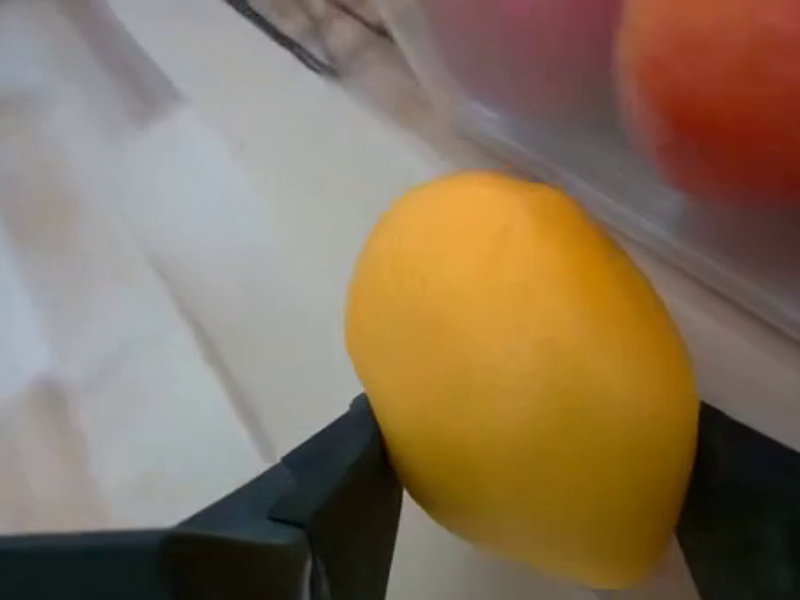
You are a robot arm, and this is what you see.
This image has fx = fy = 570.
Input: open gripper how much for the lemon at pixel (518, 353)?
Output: 0.056 m
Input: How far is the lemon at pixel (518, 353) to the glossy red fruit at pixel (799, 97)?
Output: 0.054 m
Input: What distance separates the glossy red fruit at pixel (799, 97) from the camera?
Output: 0.079 m
